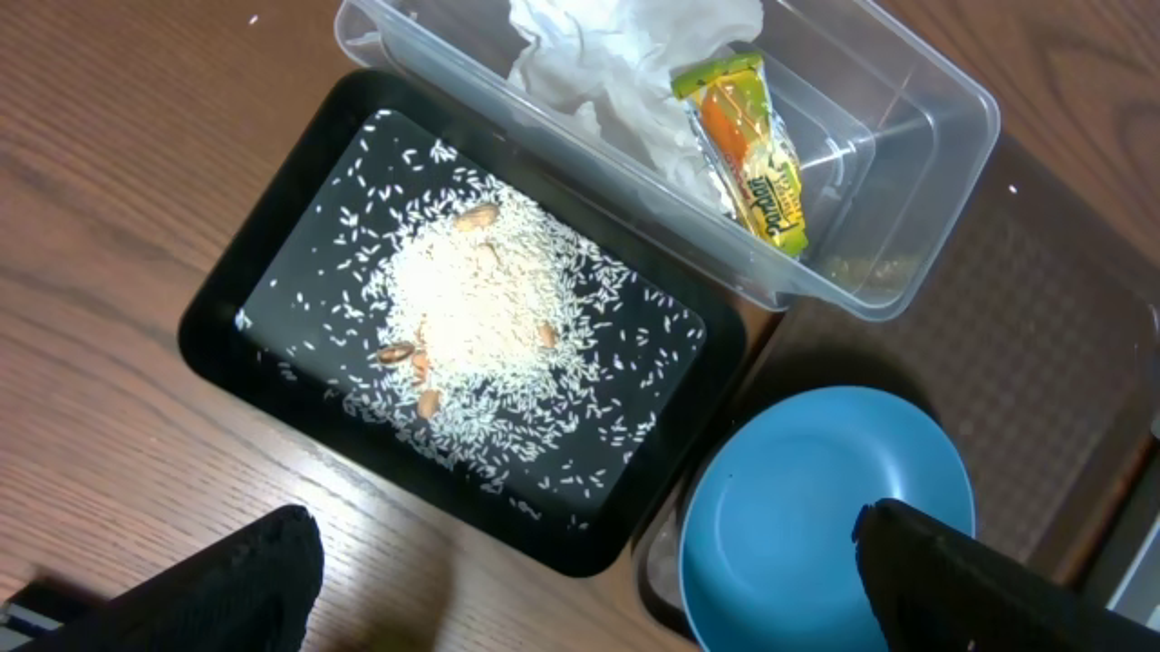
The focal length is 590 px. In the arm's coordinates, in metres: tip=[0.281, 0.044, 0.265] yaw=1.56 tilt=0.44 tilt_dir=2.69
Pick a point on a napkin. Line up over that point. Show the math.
Napkin: pixel (624, 53)
Going straight down, the gripper lands at: (493, 356)
Error right in the picture ≈ 0.069 m
Error up in the picture ≈ 0.171 m
Picture right, in the arm's axes = (cos(yaw), sin(yaw)) = (cos(1.56), sin(1.56)) = (0.011, 1.000)
Picture up, in the arm's axes = (-sin(yaw), cos(yaw)) = (-1.000, 0.011)
Move = error right × picture right + error up × picture up = 0.069 × (0.011, 1.000) + 0.171 × (-1.000, 0.011) = (-0.170, 0.071) m
Goal = tip + move = (0.281, 0.044) + (-0.170, 0.071) = (0.111, 0.115) m
Length of the move = √((-0.170)² + 0.071²) = 0.184 m
Lined up before the move (within 0.02 m)? 0.184 ≥ 0.02, so no
